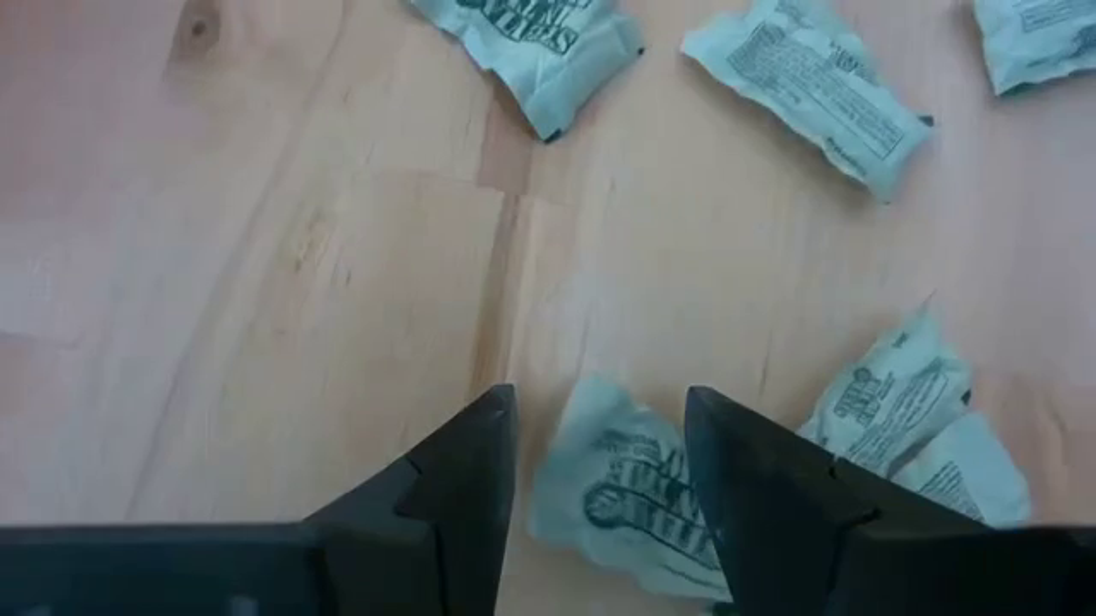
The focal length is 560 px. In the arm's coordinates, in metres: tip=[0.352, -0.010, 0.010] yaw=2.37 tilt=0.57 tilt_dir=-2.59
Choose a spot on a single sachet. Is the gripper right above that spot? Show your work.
Single sachet: at (619, 497)
Where the gripper would land: (604, 409)
Error right in the image ≈ 0.003 m
Error up in the image ≈ -0.016 m
Image right, in the arm's axes = (cos(yaw), sin(yaw)) = (cos(2.37), sin(2.37)) = (-0.717, 0.697)
Image up, in the arm's axes = (-sin(yaw), cos(yaw)) = (-0.697, -0.717)
Move = error right × image right + error up × image up = 0.003 × (-0.717, 0.697) + (-0.016) × (-0.697, -0.717) = (0.009, 0.014) m
Target = tip + move = (0.352, -0.010) + (0.009, 0.014) = (0.361, 0.004) m
Distance to move = √(0.009² + 0.014²) = 0.017 m
Lined up (within 0.02 m)? 0.017 < 0.02, so yes
